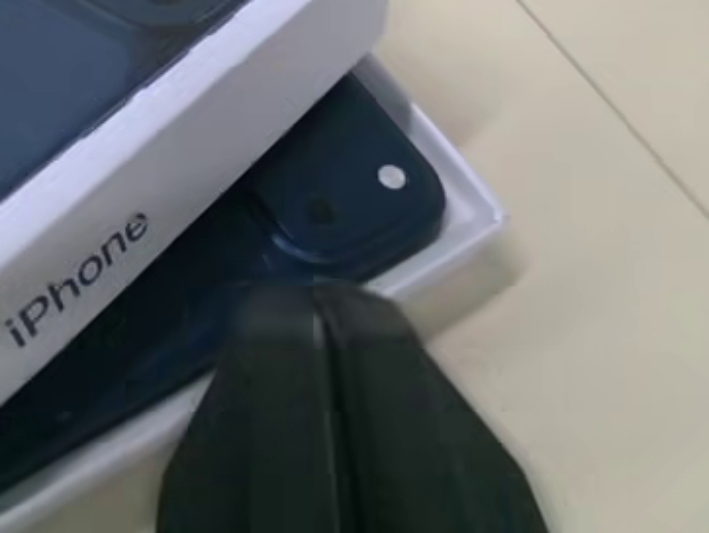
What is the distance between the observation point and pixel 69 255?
103mm

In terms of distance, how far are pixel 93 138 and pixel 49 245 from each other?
1.7cm

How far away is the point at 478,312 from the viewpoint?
18.8 cm

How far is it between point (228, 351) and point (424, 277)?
9.9cm

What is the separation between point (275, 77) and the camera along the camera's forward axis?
5.07 inches

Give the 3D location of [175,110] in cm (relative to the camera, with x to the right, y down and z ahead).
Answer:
(-2.6, -2.3, 11.0)

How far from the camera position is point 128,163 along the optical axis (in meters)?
0.105

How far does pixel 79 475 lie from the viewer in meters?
0.118

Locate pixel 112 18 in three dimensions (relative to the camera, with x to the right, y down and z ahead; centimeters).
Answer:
(-4.0, -4.1, 12.2)

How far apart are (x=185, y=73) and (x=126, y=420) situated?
0.056m

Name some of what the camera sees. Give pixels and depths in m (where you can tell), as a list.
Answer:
- shallow white-rimmed box [457,224]
- slim dark navy-blue phone [339,196]: 0.158 m

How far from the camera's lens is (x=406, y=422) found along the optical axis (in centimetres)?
6.8

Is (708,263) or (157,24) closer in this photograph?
(157,24)

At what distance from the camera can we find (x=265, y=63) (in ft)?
0.406

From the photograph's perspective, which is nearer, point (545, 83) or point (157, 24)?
point (157, 24)

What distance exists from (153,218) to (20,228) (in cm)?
2.4

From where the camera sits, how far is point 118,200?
0.351 feet
